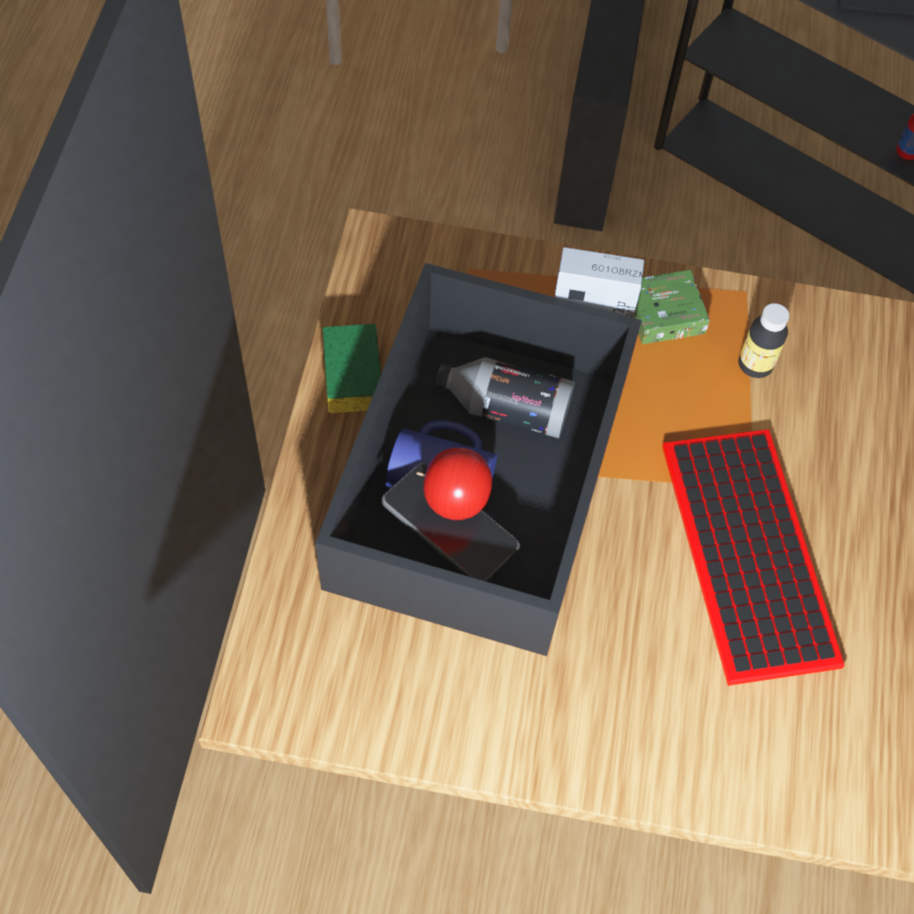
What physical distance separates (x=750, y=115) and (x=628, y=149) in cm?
30.1

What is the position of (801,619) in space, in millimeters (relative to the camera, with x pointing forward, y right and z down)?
(1520, 378, 178)

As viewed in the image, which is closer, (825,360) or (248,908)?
(825,360)

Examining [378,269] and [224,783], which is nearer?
[378,269]

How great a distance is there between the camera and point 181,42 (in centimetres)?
159.1

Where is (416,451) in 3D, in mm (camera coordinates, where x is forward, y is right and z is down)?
(1541, -45, -7)

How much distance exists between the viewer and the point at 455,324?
5.508ft

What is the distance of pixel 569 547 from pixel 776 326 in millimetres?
393

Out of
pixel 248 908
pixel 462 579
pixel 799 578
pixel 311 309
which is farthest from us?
pixel 311 309

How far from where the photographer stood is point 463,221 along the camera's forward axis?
2.91 meters

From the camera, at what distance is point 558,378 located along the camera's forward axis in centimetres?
160.6

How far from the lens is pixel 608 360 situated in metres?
1.65

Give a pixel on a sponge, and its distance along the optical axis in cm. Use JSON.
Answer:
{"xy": [351, 366], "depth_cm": 163.4}

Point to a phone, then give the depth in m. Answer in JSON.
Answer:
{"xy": [451, 536], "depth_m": 1.486}

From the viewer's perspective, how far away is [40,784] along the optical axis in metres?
2.29

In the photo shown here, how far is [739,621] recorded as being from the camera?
59.77 inches

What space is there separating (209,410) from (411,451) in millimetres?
590

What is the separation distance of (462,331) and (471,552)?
330mm

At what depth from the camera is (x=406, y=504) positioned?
149.8 cm
